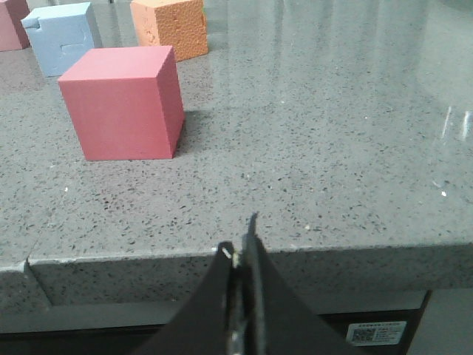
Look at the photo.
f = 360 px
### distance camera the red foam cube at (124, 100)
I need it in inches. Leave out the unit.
9.0

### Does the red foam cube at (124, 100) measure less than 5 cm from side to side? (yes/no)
no

